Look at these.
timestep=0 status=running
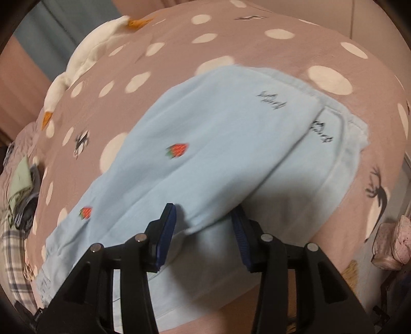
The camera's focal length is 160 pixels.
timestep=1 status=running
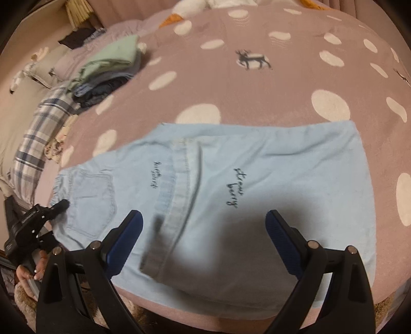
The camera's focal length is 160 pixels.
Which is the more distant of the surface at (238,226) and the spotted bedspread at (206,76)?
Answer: the spotted bedspread at (206,76)
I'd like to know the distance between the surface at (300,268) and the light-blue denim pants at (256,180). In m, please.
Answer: 0.092 metres
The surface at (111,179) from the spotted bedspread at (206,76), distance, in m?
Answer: 0.241 metres
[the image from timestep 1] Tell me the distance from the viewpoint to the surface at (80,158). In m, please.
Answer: 0.282 metres
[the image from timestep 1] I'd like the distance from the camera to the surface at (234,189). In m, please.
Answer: 0.143 metres
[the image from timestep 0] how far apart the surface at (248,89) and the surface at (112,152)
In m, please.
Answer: 0.208 metres
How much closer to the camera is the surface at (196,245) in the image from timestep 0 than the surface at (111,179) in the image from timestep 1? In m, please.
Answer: 0.070 metres
